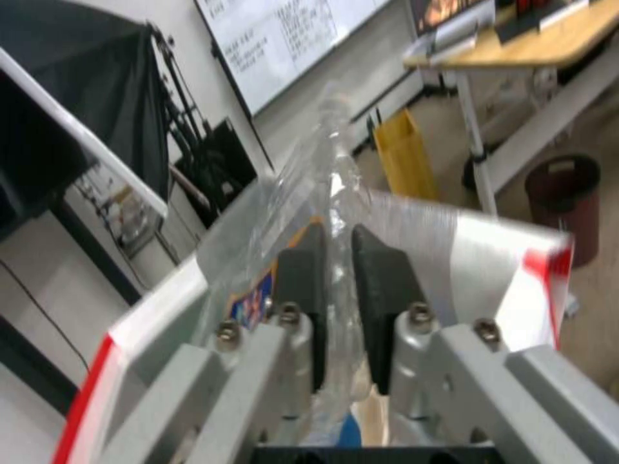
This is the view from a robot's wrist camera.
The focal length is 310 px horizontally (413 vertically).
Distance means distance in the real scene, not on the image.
Euclidean the point at (x=597, y=143)–the point at (x=61, y=332):
229.9 centimetres
the point at (x=61, y=332) z-depth:
90.5 centimetres
direct distance the point at (x=24, y=425)–the point at (x=84, y=273):
46.4 centimetres
the point at (x=292, y=82) camera distance:
235.1 centimetres
